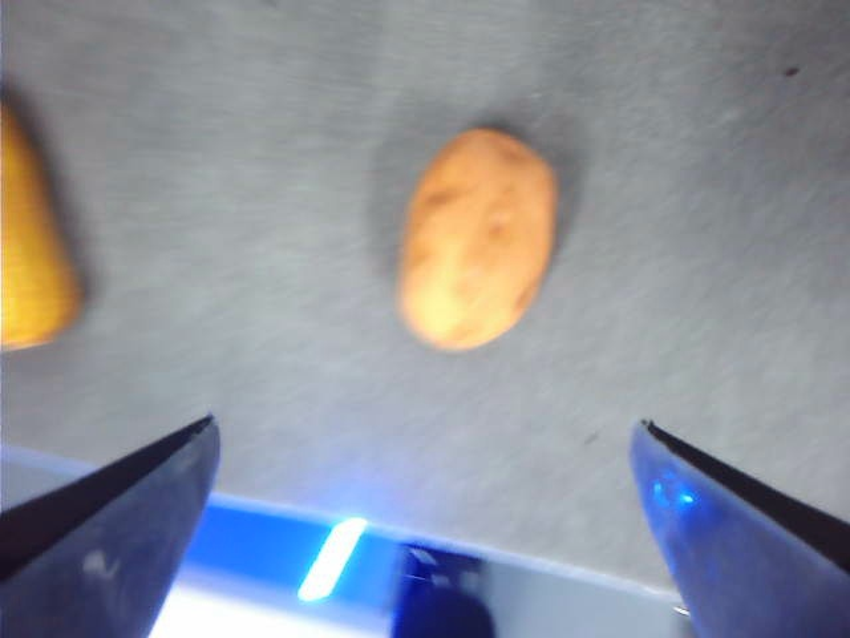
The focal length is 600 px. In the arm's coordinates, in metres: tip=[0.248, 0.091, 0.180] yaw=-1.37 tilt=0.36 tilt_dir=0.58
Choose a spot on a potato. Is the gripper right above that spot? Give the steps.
Potato: at (477, 237)
Going straight down, the gripper lands at: (480, 355)
Offset right in the image: about 0.001 m
Offset up in the image: about 0.055 m
Image right, in the arm's axes = (cos(yaw), sin(yaw)) = (cos(-1.37), sin(-1.37)) = (0.199, -0.980)
Image up, in the arm's axes = (-sin(yaw), cos(yaw)) = (0.980, 0.199)
Move = offset right * image right + offset up * image up = 0.001 * (0.199, -0.980) + 0.055 * (0.980, 0.199) = (0.054, 0.010) m
New position = tip + move = (0.248, 0.091) + (0.054, 0.010) = (0.302, 0.101) m
Length of the move = sqrt(0.054^2 + 0.010^2) = 0.055 m
Lined up (within 0.02 m)? 0.055 >= 0.02, so no
